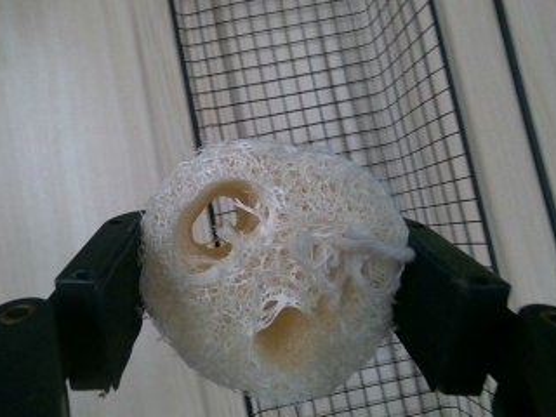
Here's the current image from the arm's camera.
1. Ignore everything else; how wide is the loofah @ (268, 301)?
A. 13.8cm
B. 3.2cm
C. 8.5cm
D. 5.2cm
D
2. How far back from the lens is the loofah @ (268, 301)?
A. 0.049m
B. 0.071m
B
